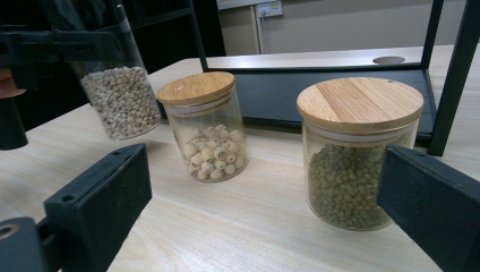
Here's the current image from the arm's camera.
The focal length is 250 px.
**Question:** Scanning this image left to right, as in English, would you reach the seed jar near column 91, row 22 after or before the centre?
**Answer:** before

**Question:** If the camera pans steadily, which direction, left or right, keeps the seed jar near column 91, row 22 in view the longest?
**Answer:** left

